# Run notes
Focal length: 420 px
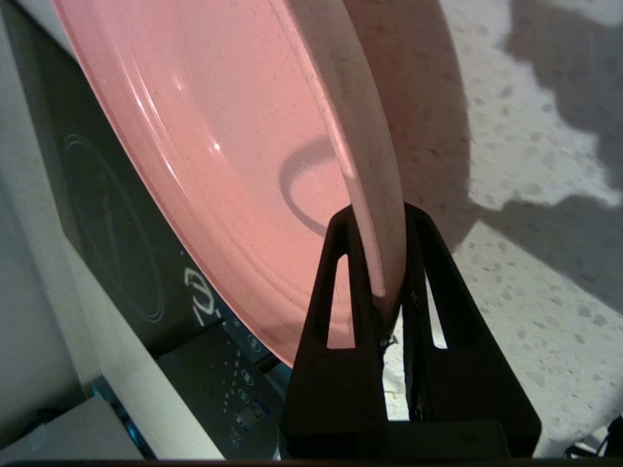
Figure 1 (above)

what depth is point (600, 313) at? Estimated at 0.126 m.
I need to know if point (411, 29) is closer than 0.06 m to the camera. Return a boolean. False
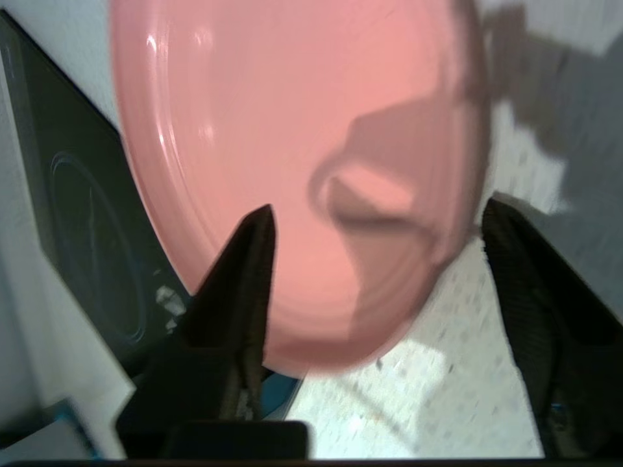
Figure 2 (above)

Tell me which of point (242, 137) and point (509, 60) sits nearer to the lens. Should be point (509, 60).
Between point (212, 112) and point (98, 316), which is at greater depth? My answer is point (98, 316).
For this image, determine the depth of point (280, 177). The depth is 0.193 m.
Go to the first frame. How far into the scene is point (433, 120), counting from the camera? It's roughly 0.143 m from the lens.
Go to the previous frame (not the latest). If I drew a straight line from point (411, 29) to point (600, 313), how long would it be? Close to 0.109 m.
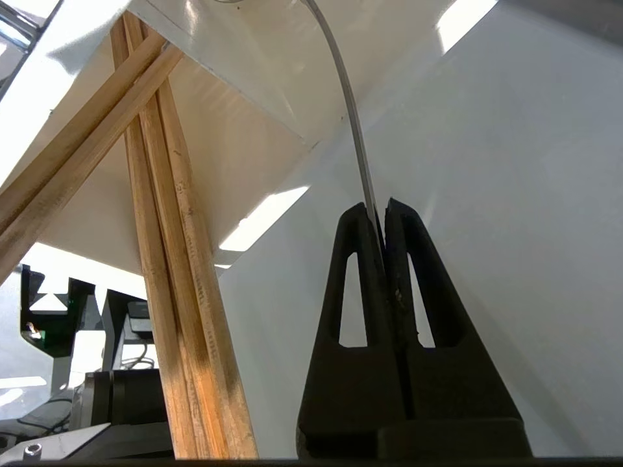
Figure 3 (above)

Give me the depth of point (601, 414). I'd estimate 0.104 m.
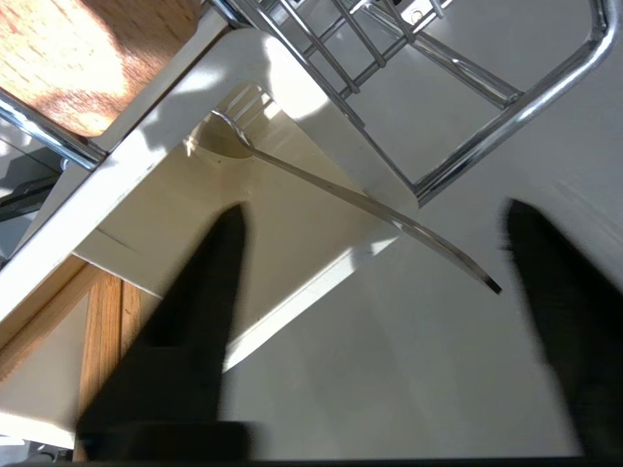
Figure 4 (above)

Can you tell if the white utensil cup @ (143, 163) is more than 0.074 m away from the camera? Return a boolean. True
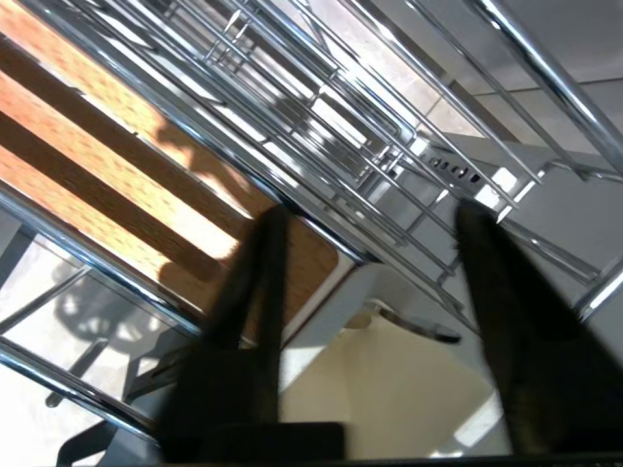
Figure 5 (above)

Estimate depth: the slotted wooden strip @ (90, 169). It's roughly 0.135 m from the lens.
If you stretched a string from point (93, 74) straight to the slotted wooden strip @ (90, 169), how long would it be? Around 0.028 m, point to point.
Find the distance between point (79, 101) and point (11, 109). It's about 0.020 m.
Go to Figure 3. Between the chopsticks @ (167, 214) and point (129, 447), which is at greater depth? Point (129, 447) is more distant.
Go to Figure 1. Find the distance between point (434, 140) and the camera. It's about 0.146 m away.
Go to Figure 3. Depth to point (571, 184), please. Around 0.123 m.
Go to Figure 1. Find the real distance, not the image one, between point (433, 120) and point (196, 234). Somewhere around 0.143 m.
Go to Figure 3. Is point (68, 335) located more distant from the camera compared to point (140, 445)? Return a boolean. True
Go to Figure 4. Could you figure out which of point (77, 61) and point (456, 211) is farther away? Point (456, 211) is the farther one.
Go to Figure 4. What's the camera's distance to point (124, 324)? The depth is 0.185 m.
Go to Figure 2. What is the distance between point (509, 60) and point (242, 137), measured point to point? That's roughly 0.122 m.
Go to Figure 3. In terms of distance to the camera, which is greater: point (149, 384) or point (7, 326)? Point (7, 326) is more distant.
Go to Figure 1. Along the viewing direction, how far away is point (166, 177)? 0.233 m.
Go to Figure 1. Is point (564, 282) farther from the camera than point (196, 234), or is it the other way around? Point (196, 234).
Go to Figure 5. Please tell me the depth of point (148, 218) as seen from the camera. 0.137 m, roughly.
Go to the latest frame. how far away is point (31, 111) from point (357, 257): Somewhere around 0.106 m.
